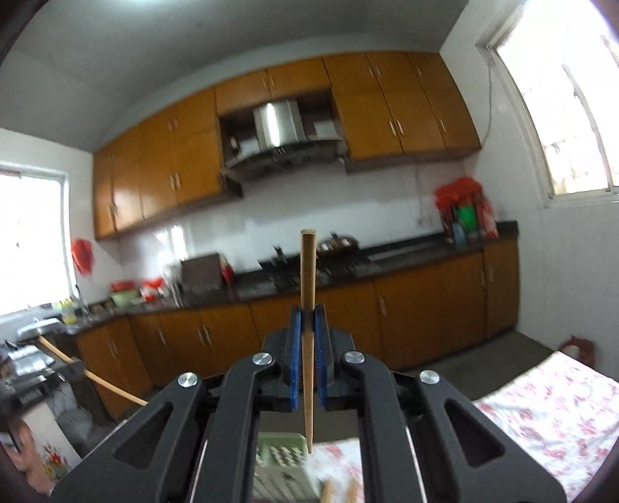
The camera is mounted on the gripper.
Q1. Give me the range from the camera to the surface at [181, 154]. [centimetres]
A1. 154.5 cm

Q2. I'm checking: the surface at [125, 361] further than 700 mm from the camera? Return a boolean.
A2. true

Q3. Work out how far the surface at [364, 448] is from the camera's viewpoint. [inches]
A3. 1.8 in

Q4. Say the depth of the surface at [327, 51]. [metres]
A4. 1.441 m

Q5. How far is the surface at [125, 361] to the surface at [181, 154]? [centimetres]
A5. 164.9 cm

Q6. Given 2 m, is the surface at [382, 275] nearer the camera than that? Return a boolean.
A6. true

